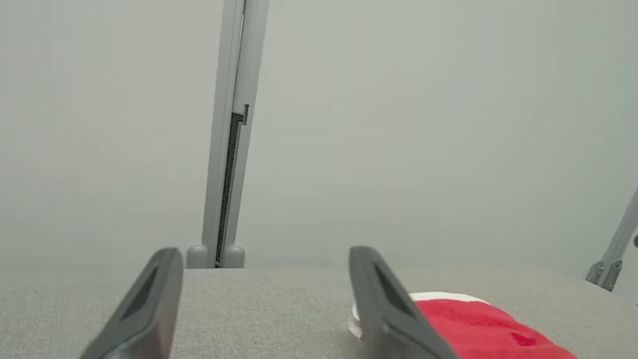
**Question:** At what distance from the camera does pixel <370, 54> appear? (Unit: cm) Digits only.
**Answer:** 76.5

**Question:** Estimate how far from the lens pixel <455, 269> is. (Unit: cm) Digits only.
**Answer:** 57.9

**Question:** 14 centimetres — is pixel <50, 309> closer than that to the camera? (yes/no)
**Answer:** No

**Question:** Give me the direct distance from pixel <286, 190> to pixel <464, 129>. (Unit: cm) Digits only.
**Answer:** 37.5

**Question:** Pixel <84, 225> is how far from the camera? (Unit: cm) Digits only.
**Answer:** 66.7

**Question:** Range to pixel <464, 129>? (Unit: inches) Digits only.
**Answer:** 34.6

